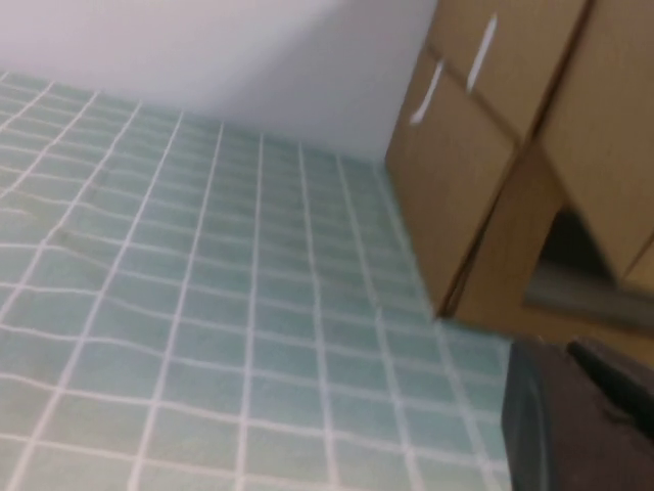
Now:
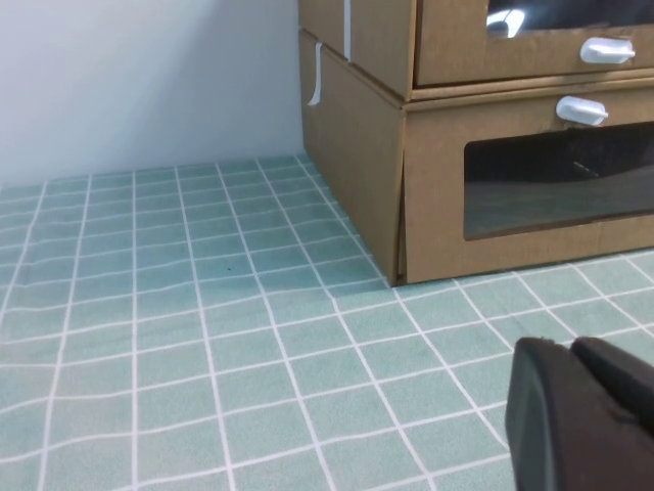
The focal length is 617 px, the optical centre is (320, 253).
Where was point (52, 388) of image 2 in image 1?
[104, 286]
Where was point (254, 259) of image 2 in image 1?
[314, 244]
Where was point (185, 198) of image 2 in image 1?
[263, 165]
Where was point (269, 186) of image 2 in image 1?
[343, 183]
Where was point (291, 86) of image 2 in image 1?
[396, 100]
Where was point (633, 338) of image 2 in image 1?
hidden
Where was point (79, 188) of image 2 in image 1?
[169, 119]
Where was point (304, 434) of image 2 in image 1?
[320, 417]
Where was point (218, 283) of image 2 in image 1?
[274, 252]
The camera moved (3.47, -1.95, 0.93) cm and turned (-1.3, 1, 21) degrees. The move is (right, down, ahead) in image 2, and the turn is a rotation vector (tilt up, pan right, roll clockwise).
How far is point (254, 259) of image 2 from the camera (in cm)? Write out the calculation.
In image 1: (314, 244)
Lens distortion: small
Without the rotation = (314, 244) rotated by (1.3, -1, -21) degrees = (298, 235)
Disparity in x = 298 - 254 = 44 px
Pixels from centre = 298 - 320 = -22 px
Depth = (focal length × move right - pixels from centre × move ahead) / disparity = (617 × 3.47 - (-22) × 0.93) / 44 = (2140.99 - (-20.46)) / 44 = 2161.45 / 44 = 49.1 cm
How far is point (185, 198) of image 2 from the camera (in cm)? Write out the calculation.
In image 1: (263, 165)
Lens distortion: small
Without the rotation = (263, 165) rotated by (1.3, -1, -21) degrees = (222, 179)
Disparity in x = 222 - 185 = 37 px
Pixels from centre = 222 - 320 = -98 px
Depth = (focal length × move right - pixels from centre × move ahead) / disparity = (617 × 3.47 - (-98) × 0.93) / 37 = (2140.99 - (-91.14)) / 37 = 2232.13 / 37 = 60.3 cm
